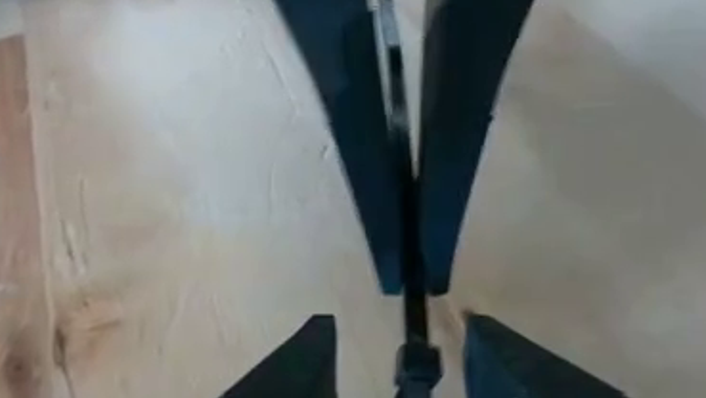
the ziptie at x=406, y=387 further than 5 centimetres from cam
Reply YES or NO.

YES.

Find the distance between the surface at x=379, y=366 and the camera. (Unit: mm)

That's 130 millimetres.

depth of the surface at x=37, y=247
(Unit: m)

0.166 metres, roughly.

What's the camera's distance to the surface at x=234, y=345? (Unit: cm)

13.8 centimetres or so.

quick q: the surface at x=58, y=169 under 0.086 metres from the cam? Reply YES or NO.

NO.

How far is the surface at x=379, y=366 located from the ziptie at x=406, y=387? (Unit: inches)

Somewhere around 0.8 inches.

